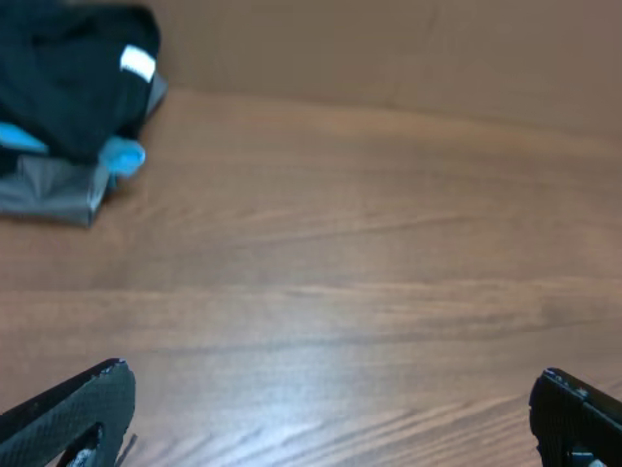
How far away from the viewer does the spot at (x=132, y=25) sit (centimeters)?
Somewhere near 50.8 cm.
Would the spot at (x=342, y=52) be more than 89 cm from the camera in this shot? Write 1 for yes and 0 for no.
0
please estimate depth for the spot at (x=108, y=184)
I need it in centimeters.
I'd estimate 54.5 cm.
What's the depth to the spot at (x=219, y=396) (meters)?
0.443 m from the camera.
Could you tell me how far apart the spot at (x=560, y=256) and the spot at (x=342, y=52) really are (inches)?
Best guess: 19.4 in.
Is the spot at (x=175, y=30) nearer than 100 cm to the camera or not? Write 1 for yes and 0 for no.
1
